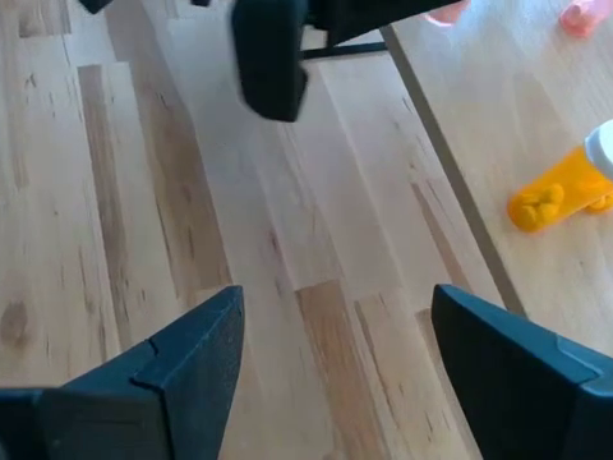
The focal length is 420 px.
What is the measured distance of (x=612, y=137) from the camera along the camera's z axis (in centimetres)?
15.8

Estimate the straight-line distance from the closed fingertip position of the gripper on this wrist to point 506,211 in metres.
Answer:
0.14

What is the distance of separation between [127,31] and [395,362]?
38.8cm

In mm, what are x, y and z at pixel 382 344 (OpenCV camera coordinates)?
(60, 90, 326)

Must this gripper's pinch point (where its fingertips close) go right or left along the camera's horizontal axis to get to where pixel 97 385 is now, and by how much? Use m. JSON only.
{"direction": "left", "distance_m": 0.039}

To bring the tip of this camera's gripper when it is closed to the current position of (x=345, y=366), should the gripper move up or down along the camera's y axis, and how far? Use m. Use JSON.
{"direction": "down", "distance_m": 0.085}

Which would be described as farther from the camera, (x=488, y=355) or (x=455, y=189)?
(x=455, y=189)

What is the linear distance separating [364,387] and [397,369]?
0.100 ft

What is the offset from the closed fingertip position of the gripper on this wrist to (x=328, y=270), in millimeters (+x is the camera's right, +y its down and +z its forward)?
(8, 14, 232)

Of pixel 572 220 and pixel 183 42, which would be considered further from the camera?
pixel 183 42

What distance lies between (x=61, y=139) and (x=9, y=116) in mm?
48

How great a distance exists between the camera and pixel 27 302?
29.2cm

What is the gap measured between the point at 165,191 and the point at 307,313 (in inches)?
6.04

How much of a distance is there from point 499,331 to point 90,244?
0.31m

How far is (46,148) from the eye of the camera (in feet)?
1.11

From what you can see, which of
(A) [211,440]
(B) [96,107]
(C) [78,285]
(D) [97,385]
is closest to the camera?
(D) [97,385]

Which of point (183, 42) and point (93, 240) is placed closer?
point (93, 240)

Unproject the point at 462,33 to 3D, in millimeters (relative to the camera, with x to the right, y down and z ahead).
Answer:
(97, -122, 256)

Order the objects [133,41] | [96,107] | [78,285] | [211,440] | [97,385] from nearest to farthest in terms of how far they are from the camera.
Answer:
[97,385] → [211,440] → [78,285] → [96,107] → [133,41]

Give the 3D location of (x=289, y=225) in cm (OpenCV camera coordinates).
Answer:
(-1.5, -0.4, 35.0)

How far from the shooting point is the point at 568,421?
6.0 cm

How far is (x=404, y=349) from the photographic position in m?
0.33

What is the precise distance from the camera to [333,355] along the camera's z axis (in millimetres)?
316

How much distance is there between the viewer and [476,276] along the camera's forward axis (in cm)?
36.3

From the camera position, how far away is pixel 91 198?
12.92 inches

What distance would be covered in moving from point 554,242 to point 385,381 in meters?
0.17

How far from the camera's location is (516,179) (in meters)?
0.22
